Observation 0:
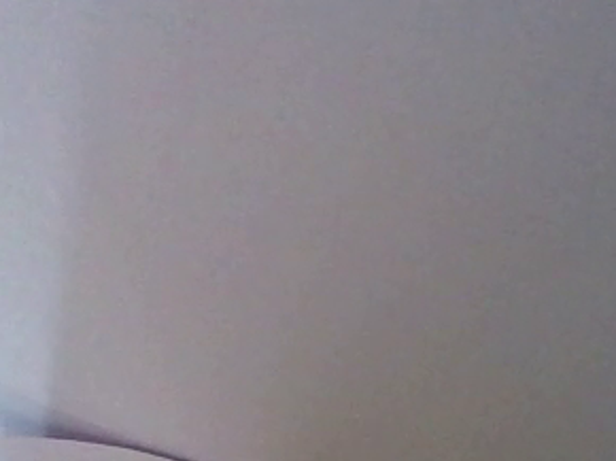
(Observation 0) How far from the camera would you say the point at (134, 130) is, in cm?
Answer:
8.2 cm.
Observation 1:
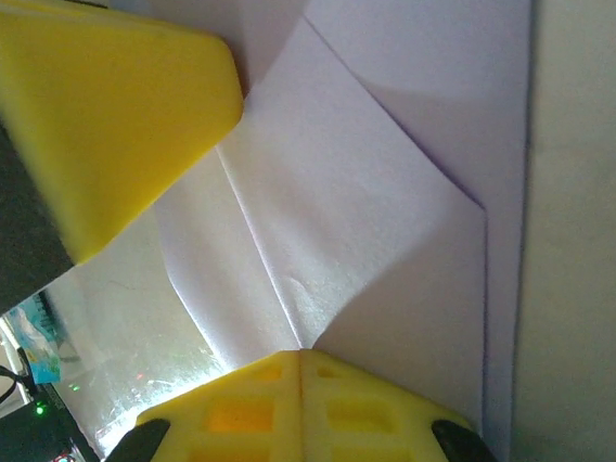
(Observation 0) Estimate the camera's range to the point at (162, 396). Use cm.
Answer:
9.2 cm.
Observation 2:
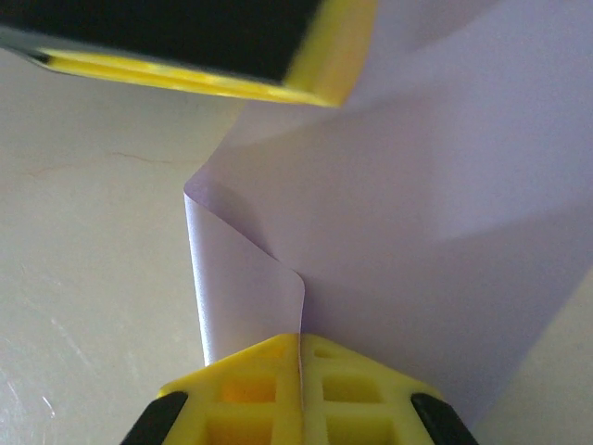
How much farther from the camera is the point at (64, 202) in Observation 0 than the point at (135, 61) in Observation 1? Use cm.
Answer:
3.4 cm.
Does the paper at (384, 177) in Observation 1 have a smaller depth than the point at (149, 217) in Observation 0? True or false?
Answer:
True.
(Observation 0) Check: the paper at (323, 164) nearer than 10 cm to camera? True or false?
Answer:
True.
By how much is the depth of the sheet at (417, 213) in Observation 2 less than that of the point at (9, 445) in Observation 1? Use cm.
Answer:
29.1 cm.
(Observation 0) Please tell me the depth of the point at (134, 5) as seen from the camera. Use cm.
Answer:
7.6 cm.
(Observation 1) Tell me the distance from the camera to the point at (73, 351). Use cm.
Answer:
28.3 cm.
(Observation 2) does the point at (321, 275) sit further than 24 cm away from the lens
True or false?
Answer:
False.
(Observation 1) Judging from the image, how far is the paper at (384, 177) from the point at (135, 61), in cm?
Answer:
4.0 cm.
